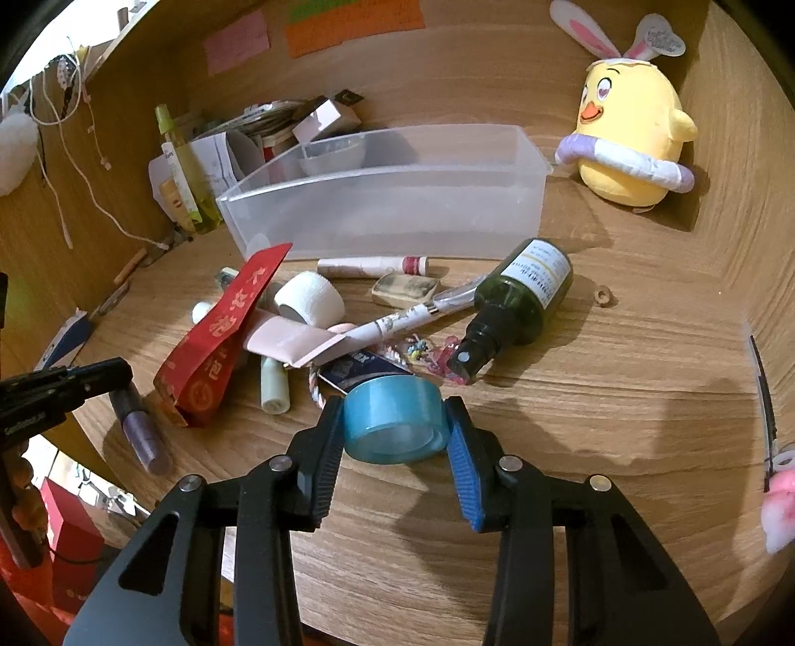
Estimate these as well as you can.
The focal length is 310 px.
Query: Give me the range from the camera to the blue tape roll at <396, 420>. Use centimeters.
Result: About 9.5 cm.
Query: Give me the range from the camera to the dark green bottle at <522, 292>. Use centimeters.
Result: About 13.4 cm.
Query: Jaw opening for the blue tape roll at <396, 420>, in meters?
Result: Probably around 0.035 m.
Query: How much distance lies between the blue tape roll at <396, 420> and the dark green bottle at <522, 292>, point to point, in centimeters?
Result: About 8.5 cm apart.
